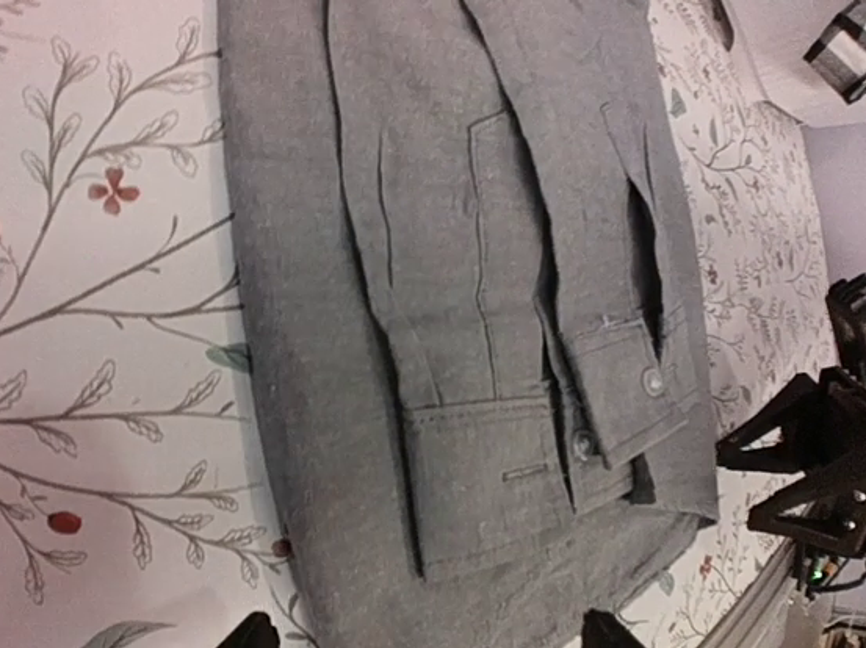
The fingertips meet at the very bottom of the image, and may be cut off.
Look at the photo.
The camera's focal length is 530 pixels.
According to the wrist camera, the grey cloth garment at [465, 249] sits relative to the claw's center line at 4.9cm up.
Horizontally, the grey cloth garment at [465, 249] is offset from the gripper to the right.
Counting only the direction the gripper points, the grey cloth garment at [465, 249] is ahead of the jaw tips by 10.9cm.
